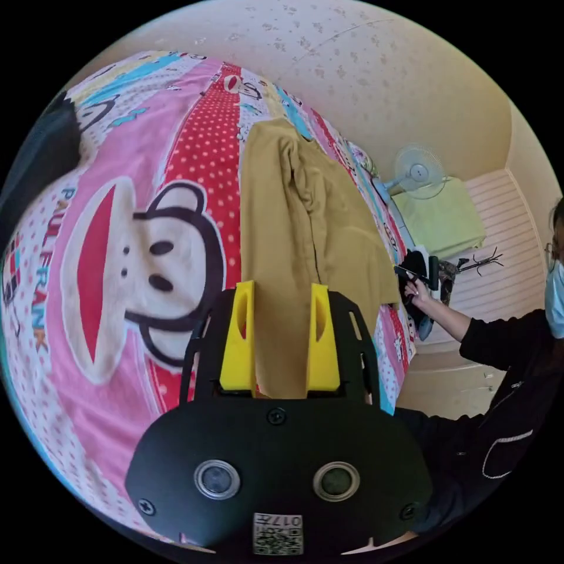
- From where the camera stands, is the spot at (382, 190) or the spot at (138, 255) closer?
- The spot at (138, 255)
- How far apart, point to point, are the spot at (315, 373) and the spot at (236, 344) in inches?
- 1.6 inches
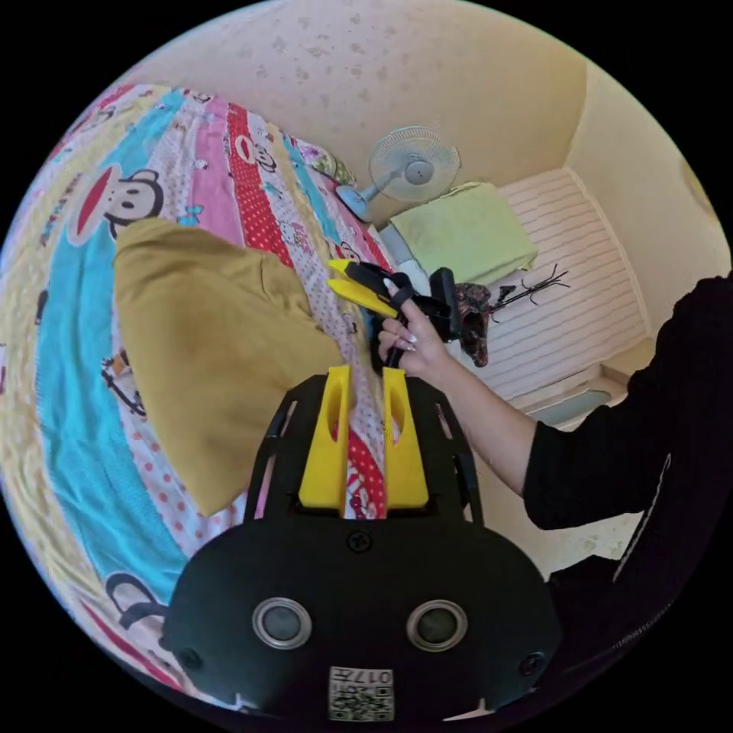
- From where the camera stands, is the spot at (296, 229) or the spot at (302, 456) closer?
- The spot at (302, 456)
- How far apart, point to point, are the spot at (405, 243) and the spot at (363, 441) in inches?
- 71.6 inches
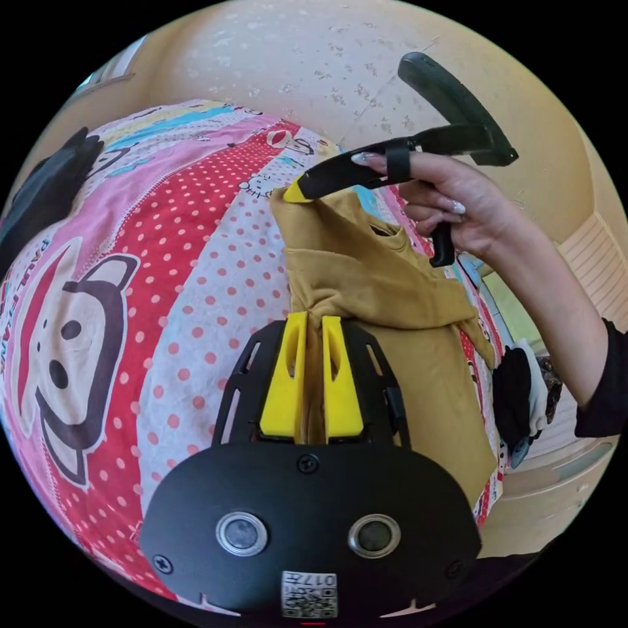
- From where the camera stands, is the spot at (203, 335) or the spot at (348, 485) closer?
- The spot at (348, 485)
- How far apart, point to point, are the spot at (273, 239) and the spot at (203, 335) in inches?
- 5.6 inches
